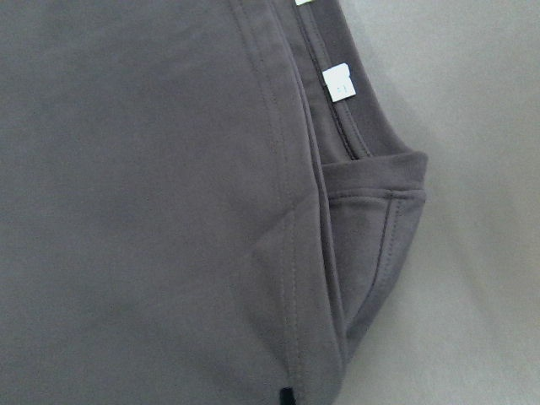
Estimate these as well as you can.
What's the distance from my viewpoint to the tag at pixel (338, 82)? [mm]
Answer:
203 mm
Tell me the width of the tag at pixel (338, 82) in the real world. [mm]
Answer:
12 mm
